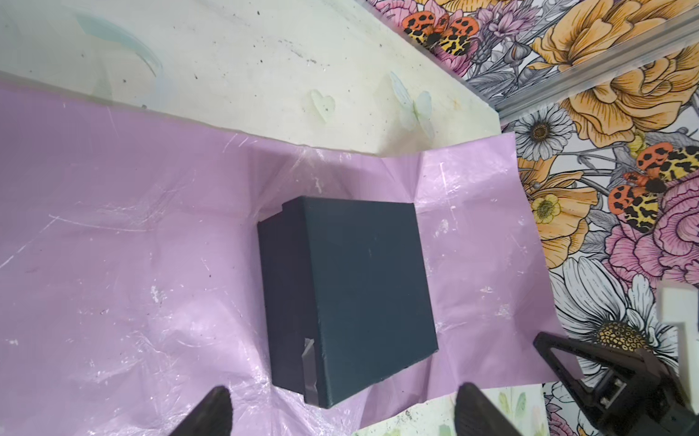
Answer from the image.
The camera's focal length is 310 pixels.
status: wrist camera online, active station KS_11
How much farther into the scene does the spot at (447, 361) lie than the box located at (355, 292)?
13.4cm

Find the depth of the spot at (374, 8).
49.2cm

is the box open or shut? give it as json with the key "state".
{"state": "shut"}

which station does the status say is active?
the active station is KS_11.

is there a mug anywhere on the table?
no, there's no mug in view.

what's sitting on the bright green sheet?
the sheet is actually light purple, and a dark box is sitting on it.

